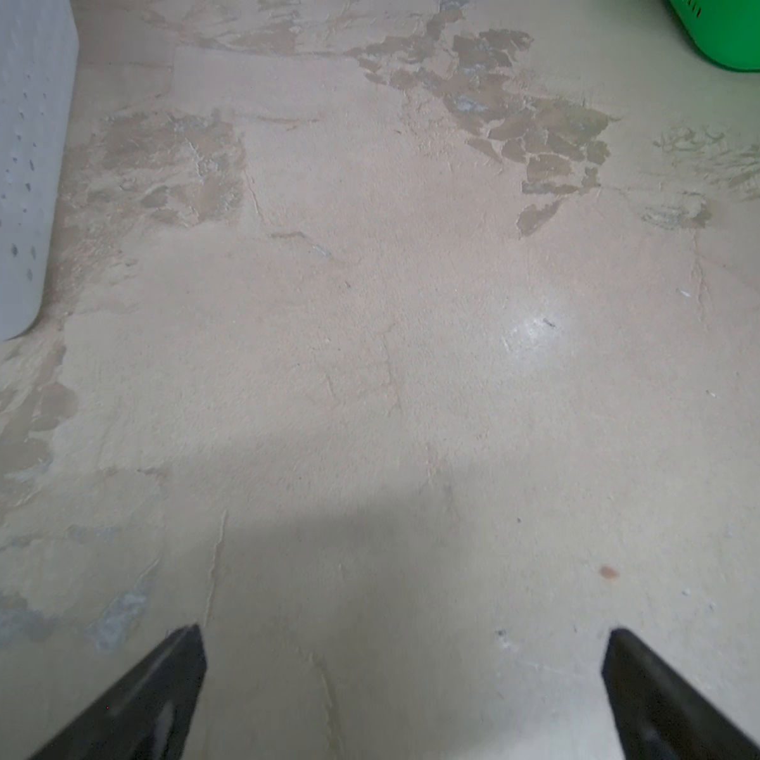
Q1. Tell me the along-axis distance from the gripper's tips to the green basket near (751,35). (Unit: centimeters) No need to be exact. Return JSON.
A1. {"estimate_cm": 28}

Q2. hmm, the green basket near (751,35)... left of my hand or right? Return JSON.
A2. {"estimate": "right"}

